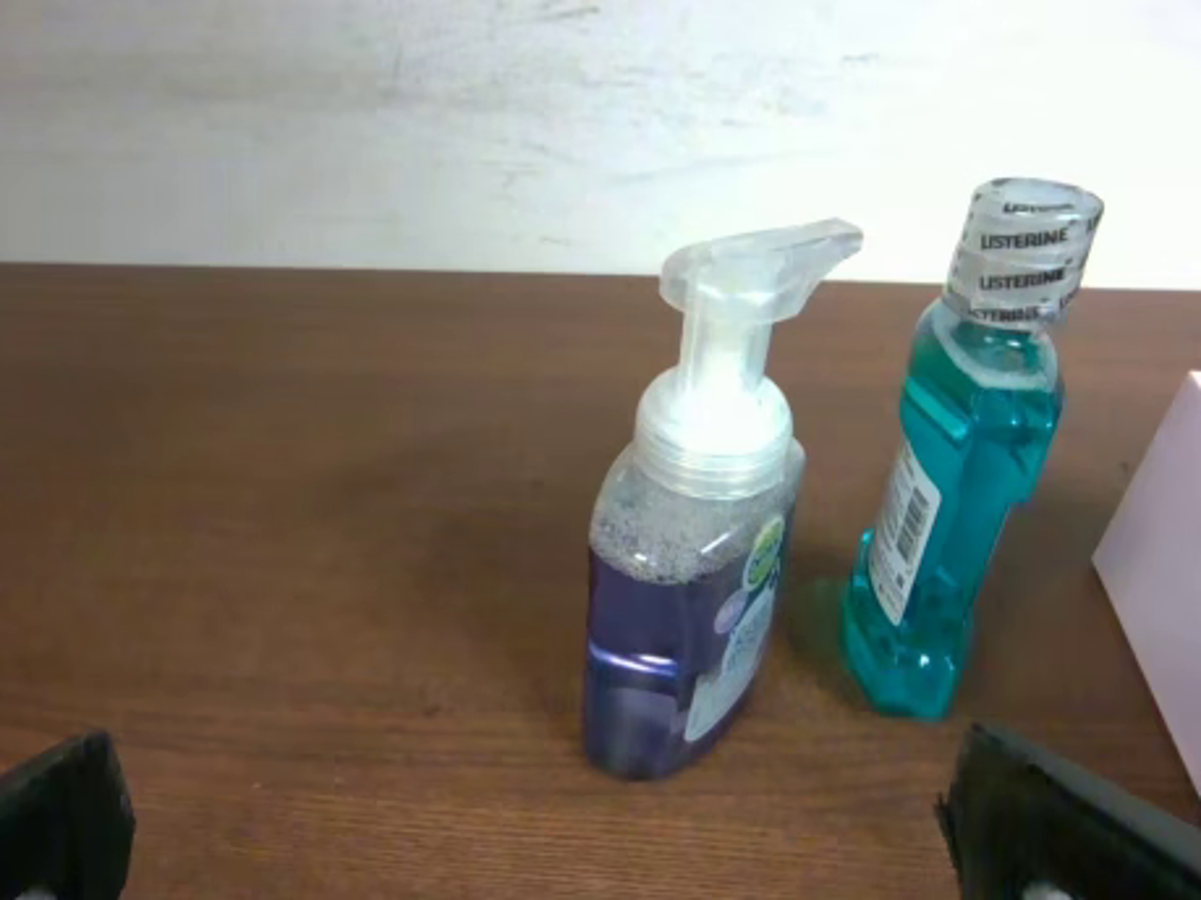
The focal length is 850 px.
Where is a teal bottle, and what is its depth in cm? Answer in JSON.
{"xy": [982, 378], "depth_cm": 23.3}
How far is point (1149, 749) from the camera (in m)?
0.279
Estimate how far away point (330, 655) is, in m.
0.318
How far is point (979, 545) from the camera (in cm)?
25.6
